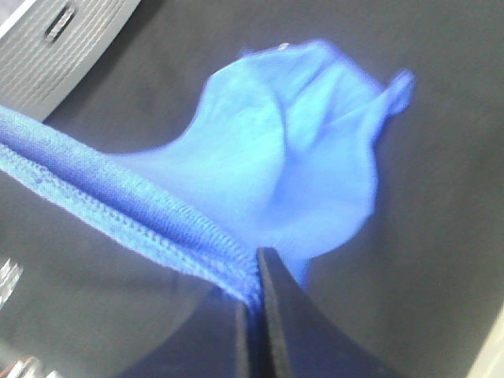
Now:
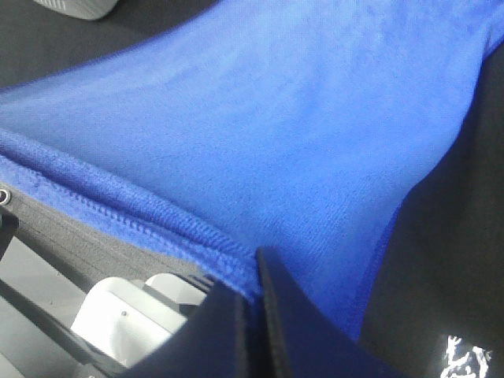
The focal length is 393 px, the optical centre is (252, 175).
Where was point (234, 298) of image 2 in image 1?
on the gripper
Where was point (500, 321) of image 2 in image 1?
out of view
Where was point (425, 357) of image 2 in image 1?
out of view
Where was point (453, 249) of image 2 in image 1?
out of view
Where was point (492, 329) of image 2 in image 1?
out of view
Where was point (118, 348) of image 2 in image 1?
out of view
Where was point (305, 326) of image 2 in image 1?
on the gripper
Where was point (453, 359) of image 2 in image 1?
out of view
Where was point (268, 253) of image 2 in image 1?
on the gripper
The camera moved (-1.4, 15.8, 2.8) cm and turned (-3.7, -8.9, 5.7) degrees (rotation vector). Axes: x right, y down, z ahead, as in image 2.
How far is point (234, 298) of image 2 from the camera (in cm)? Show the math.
Match in image 1: it moves with the camera, so can't triangulate
Depth ~ 8.7 cm
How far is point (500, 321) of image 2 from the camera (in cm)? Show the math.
Match in image 1: out of view, so can't triangulate
Depth ~ 36.4 cm
